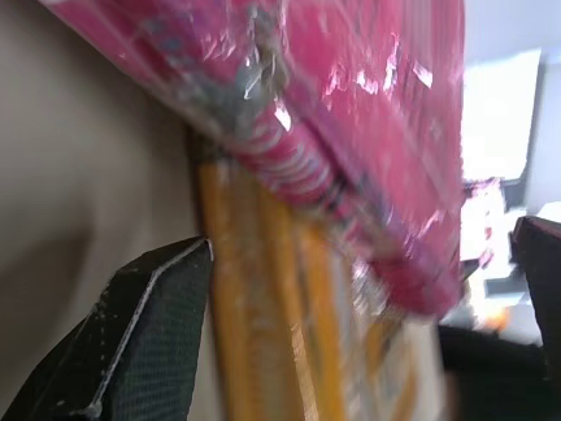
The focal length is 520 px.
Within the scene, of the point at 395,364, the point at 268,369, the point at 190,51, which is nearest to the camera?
the point at 190,51

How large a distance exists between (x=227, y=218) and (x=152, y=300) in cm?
5.9

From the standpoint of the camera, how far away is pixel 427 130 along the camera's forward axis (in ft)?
0.54

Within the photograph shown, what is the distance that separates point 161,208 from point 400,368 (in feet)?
0.46

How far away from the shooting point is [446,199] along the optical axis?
0.18 m

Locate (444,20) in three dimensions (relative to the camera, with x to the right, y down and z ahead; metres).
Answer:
(0.064, -0.075, 0.198)

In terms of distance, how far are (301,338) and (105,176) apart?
0.06 metres

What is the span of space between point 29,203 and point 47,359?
0.096 ft

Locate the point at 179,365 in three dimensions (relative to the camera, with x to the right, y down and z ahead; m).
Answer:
(-0.016, 0.025, 0.082)

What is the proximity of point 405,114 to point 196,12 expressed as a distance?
0.270 feet

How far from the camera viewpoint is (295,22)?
0.277ft

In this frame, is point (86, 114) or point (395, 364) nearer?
point (86, 114)

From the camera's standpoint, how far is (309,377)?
129 millimetres

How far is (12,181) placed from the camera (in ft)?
0.27

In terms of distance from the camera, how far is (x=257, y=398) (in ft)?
0.43

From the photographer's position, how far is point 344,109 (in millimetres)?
102

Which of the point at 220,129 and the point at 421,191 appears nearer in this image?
the point at 220,129

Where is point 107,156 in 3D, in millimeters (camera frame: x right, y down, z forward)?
(-33, -10, 102)

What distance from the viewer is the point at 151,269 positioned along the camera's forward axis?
0.260 ft

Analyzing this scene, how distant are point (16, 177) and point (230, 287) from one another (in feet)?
0.20

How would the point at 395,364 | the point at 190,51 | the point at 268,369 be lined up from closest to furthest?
1. the point at 190,51
2. the point at 268,369
3. the point at 395,364

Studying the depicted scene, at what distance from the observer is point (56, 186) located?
0.295 ft

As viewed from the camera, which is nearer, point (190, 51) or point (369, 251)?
point (190, 51)
